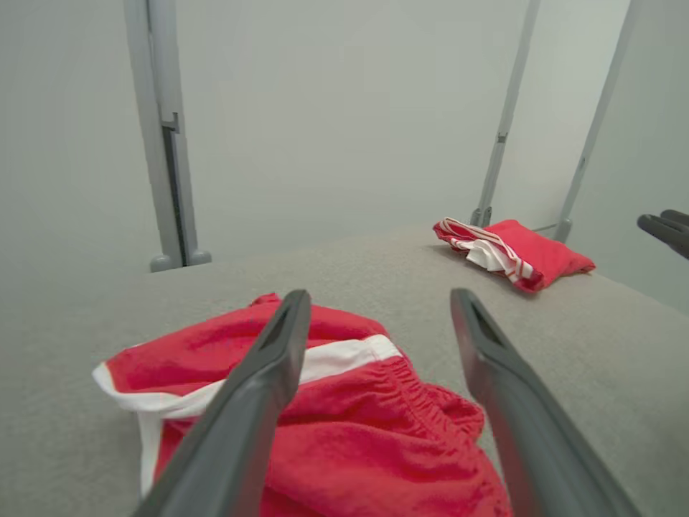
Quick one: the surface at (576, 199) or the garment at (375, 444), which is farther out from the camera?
surface at (576, 199)

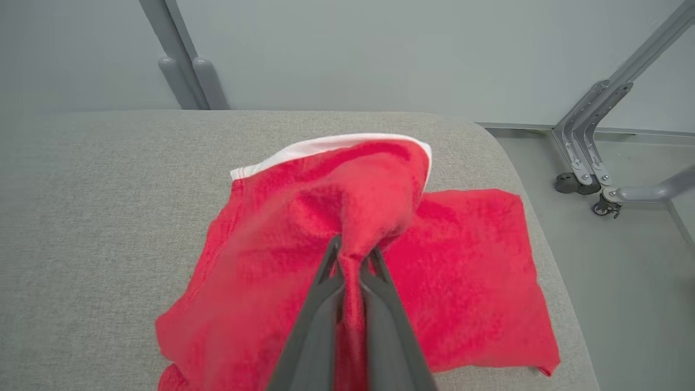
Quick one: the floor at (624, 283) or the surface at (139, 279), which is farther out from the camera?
floor at (624, 283)

